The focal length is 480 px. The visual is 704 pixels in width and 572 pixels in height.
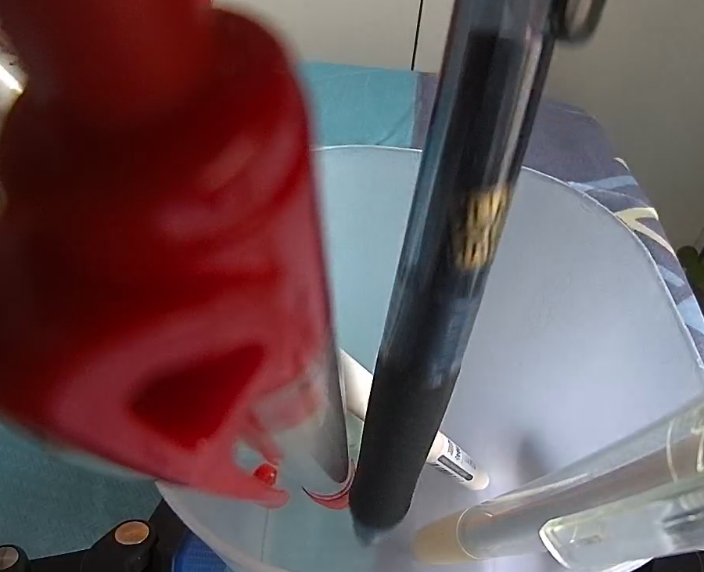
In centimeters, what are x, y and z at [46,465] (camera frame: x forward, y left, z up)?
(12.4, 9.9, -5.5)

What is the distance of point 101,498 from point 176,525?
6.2 centimetres

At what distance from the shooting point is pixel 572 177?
266 mm

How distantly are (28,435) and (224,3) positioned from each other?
58.1 centimetres

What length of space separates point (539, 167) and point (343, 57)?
0.40m

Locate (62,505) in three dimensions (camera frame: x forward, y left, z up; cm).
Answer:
(11.5, 8.9, -6.4)

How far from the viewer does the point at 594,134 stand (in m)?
0.33

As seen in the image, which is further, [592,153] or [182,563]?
[592,153]

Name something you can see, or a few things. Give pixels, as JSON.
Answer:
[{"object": "translucent white pen cup", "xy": [593, 309]}, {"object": "red-capped pen", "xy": [139, 262]}, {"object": "black pen", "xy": [460, 215]}]

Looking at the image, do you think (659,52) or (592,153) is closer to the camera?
(592,153)

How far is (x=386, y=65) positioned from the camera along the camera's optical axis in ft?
1.89

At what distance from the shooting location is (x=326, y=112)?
0.31 m

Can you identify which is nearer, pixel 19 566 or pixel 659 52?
pixel 19 566

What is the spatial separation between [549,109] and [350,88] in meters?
0.16

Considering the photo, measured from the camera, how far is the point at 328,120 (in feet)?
0.98

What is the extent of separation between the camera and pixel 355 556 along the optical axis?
0.373 feet

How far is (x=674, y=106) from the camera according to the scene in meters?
0.53

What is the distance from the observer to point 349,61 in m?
0.58
